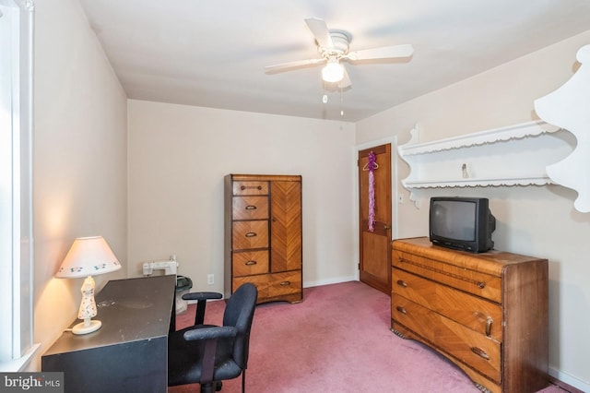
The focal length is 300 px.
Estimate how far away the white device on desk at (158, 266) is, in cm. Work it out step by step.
Edge pixels: (142, 266), (178, 264)
Physical span ≈ 41.8 cm
Apparent span = √((178 - 142)² + (266 - 264)²) = 36 px
Depth = focal length × physical span / apparent span = 300 × 41.8 / 36 = 348.3 cm
